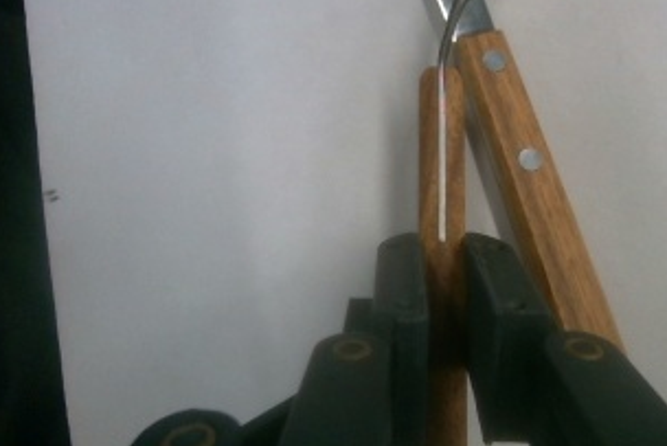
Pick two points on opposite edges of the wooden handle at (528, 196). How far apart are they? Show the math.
True size ≈ 1.4 cm
Edges: (504, 206), (560, 184)
Apparent size = √((560 − 504)² + (206 − 184)²) = 60 px
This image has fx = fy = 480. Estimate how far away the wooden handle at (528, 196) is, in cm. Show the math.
Distance from the camera = focal length × true size ÷ apparent size = 480 × 1.4 ÷ 60 = 11.2 cm
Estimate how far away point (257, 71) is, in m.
0.122
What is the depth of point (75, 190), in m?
0.110
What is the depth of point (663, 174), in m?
0.136
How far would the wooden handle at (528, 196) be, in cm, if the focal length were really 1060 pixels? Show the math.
Distance from the camera = focal length × true size ÷ apparent size = 1060 × 1.4 ÷ 60 = 24.7 cm
